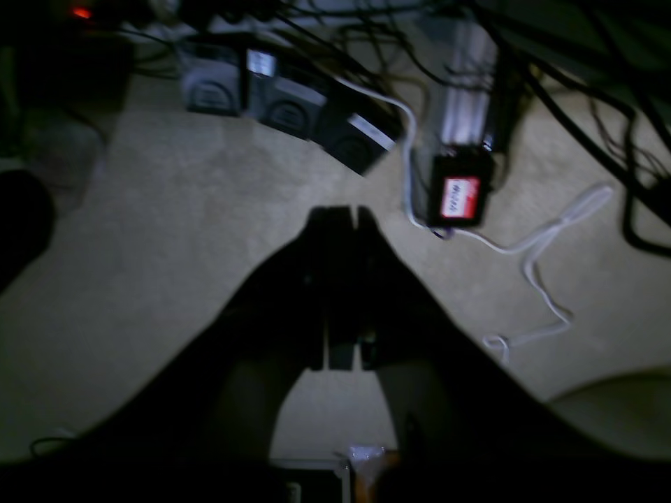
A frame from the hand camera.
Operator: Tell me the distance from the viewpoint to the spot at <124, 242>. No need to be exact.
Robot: 74 cm.
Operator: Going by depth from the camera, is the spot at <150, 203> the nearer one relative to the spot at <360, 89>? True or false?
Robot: False.
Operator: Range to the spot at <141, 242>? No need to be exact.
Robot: 74 cm.
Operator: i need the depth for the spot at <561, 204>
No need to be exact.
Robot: 67 cm.
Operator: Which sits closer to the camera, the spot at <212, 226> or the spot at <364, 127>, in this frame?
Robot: The spot at <364, 127>.
